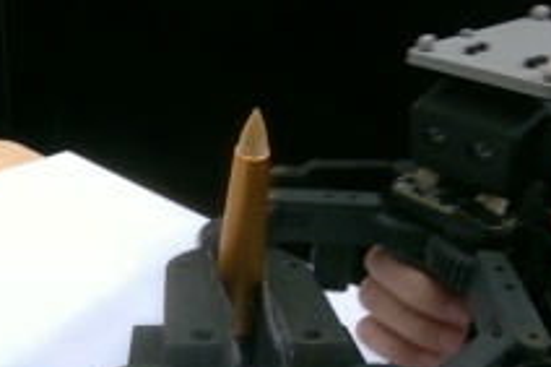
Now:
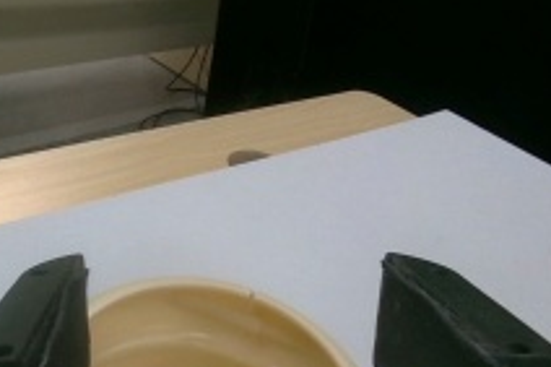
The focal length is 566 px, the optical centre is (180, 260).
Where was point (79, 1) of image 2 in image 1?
out of view
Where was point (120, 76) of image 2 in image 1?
out of view
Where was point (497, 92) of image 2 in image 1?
[169, 129]
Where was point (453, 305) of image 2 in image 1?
on the gripper
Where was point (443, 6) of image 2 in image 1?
[113, 59]
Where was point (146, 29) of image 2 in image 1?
out of view
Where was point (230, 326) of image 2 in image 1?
out of view
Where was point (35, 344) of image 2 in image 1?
on the gripper
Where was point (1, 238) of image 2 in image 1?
out of view
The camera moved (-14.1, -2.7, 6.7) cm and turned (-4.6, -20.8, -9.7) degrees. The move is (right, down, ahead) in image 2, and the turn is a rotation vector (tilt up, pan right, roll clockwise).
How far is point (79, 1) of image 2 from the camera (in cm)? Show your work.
Same point in image 1: out of view, so can't triangulate
Depth by eye: about 149.5 cm
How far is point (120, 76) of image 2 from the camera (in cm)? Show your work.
Same point in image 1: out of view, so can't triangulate
Depth by eye: about 192.0 cm
